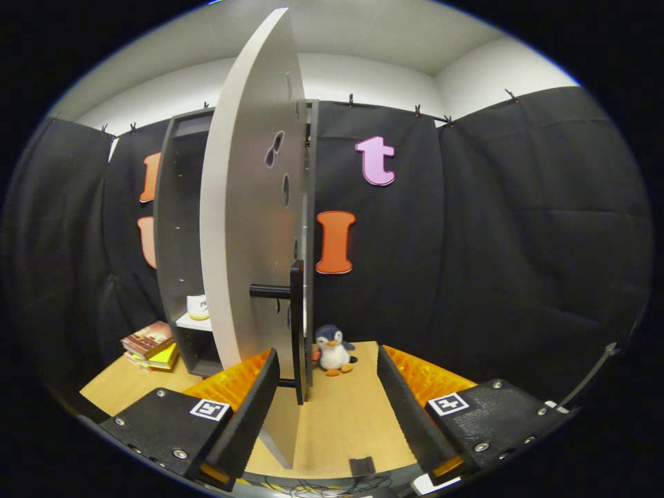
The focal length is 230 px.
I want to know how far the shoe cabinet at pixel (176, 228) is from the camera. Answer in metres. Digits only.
0.506
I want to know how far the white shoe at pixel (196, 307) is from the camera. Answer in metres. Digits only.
0.492
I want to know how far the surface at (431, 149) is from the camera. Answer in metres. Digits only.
0.988
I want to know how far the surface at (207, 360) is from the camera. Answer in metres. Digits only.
0.556
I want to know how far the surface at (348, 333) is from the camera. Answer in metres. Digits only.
1.099
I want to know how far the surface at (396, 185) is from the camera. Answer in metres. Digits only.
1.009
